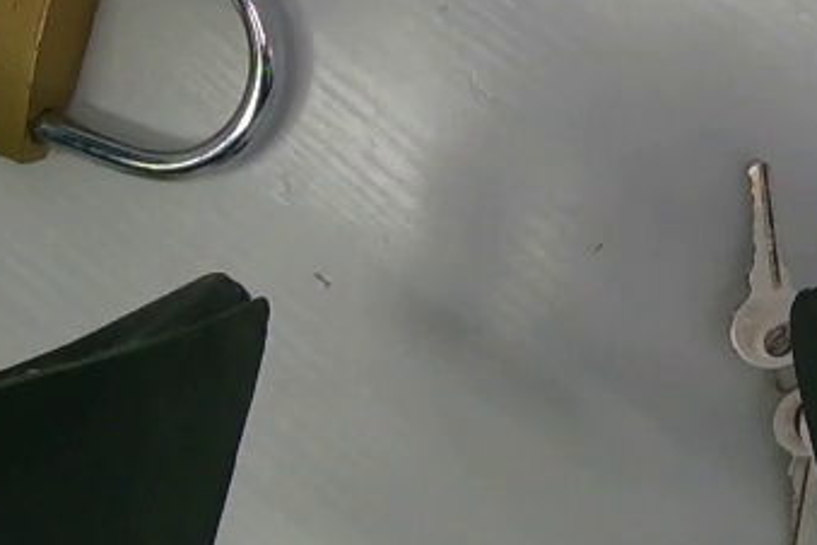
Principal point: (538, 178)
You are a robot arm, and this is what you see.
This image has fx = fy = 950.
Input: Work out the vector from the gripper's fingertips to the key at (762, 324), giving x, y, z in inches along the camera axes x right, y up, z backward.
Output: (2.0, -0.5, -2.0)
